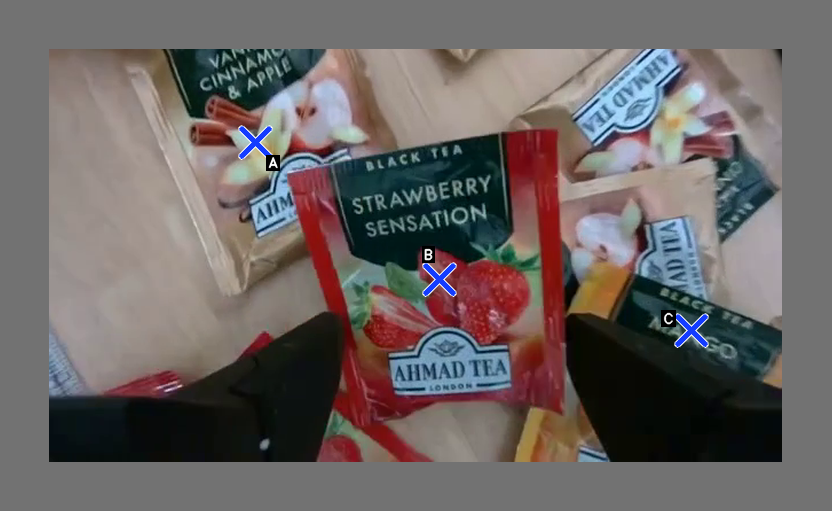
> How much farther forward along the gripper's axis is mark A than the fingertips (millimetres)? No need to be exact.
15 mm
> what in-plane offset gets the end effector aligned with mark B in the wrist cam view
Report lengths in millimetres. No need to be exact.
left: 5 mm, up: 19 mm
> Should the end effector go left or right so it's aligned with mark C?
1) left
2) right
2)
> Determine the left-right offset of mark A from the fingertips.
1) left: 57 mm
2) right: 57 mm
1)
